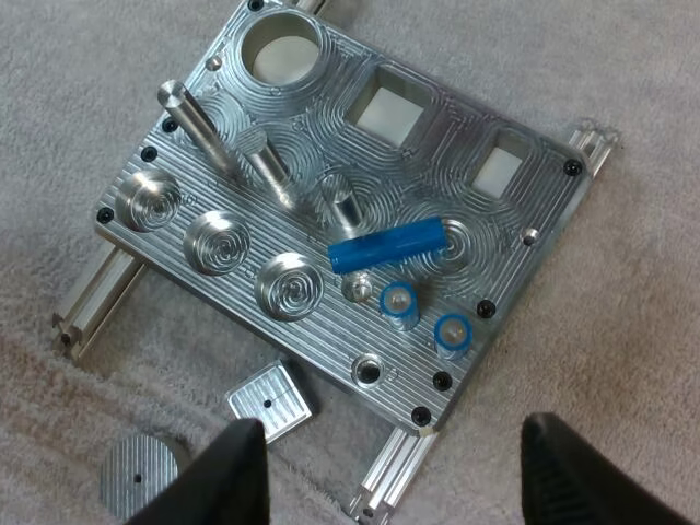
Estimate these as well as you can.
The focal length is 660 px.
> Could you estimate how far the slanted cylinder @ <388, 246> is from the camera, in inches? Answer in JSON.
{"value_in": 14.2}
> Could you estimate how far the standing cells @ <399, 301> is from the camera, in inches? Answer in JSON.
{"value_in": 12.8}
> Could you estimate how far point <426, 38> is from the camera, in inches? Answer in JSON.
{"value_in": 18.5}
